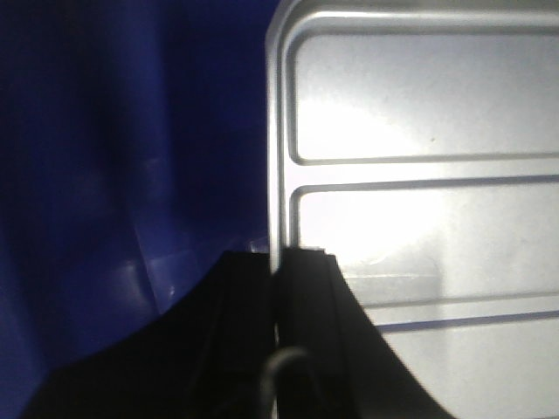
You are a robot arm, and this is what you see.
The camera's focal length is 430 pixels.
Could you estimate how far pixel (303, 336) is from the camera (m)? 0.080 m.
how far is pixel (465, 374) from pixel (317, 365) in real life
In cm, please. 9.9 cm.
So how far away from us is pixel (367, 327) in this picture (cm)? 8.4 cm.
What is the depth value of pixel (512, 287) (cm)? 14.3 cm.
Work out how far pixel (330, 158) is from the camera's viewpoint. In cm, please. 13.0 cm.
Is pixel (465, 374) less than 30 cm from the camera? Yep.
